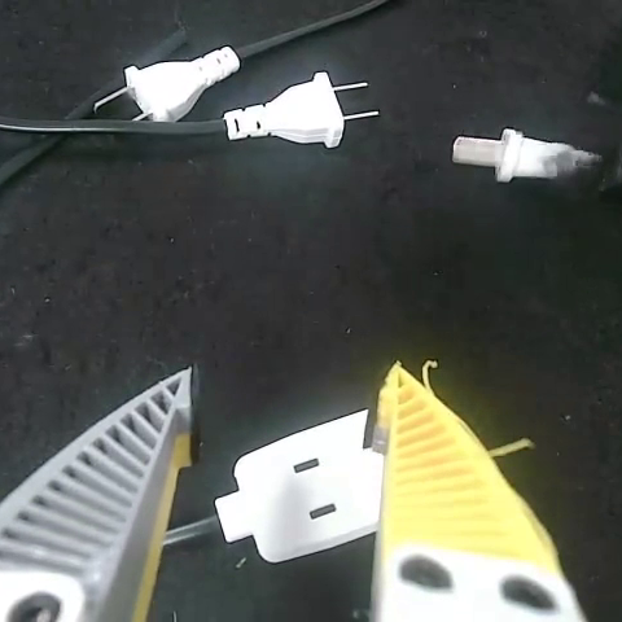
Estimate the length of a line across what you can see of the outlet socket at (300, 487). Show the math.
Physical size ≈ 2.8 cm
Opposite edges: (284, 439), (321, 549)
Size in the image = √((321 - 284)² + (549 - 439)²) = 116 px
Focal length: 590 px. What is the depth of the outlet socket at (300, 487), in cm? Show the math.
Distance from the camera = focal length · physical size / size in the image = 590 · 2.8 / 116 = 14.2 cm
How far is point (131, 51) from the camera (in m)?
0.22
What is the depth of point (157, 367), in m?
0.17
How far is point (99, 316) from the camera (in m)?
0.18
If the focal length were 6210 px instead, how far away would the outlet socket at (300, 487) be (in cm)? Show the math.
Distance from the camera = focal length · physical size / size in the image = 6210 · 2.8 / 116 = 149.9 cm
